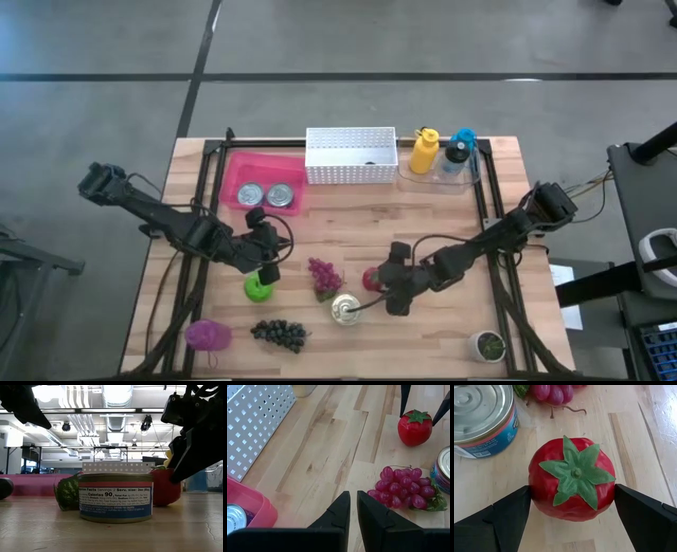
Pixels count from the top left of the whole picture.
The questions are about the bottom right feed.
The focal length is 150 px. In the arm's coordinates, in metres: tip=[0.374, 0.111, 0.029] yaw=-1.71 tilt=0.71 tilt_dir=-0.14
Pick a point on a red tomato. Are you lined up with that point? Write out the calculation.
Red tomato: pixel (571, 477)
Where the gripper would land if lowered straight down: (576, 493)
Offset right in the picture ~ -0.004 m
Offset up in the picture ~ 0.006 m
Picture right, in the arm's axes = (cos(yaw), sin(yaw)) = (cos(-1.71), sin(-1.71)) = (-0.139, -0.990)
Picture up, in the arm's axes = (-sin(yaw), cos(yaw)) = (0.990, -0.139)
Move = offset right * picture right + offset up * picture up = -0.004 * (-0.139, -0.990) + 0.006 * (0.990, -0.139) = (0.006, 0.003) m
Goal = tip + move = (0.374, 0.111) + (0.006, 0.003) = (0.380, 0.114) m
Distance to move = sqrt(0.006**2 + 0.003**2) = 0.007 m
Lined up (within 0.02 m)? 0.007 < 0.02, so yes
